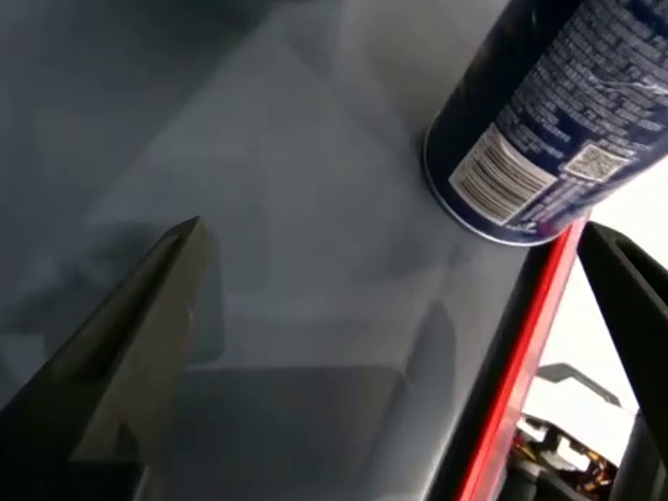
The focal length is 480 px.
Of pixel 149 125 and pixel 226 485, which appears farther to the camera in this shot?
pixel 149 125

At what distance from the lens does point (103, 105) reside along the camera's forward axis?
0.567ft

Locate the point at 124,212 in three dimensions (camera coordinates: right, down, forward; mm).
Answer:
(-67, -12, 159)

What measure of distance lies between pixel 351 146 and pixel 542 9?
8.0cm

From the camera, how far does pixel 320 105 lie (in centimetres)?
18.4

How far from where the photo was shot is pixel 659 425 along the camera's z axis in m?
0.089

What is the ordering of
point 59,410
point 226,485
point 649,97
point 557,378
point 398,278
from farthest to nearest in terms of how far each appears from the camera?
point 557,378
point 398,278
point 226,485
point 649,97
point 59,410

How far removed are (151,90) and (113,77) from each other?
14mm

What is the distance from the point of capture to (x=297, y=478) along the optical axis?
13.7 centimetres

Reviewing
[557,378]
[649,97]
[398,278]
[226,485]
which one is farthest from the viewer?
[557,378]

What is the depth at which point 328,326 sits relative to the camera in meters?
0.153

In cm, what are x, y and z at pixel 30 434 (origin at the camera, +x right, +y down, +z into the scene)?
(-4.3, 2.6, 7.1)

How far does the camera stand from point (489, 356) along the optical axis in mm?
160

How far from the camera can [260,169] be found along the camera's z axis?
0.560 ft

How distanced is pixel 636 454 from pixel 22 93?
19.29 inches

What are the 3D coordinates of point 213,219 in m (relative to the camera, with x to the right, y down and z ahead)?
(-0.040, -0.010, 0.162)

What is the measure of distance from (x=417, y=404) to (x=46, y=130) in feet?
0.497

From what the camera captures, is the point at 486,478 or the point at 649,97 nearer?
the point at 649,97

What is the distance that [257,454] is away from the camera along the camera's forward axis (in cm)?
13.8

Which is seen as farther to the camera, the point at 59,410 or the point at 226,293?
the point at 226,293

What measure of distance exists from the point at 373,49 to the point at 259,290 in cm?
11.1

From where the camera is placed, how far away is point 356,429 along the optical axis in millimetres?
142

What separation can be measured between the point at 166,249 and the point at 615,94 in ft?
0.363
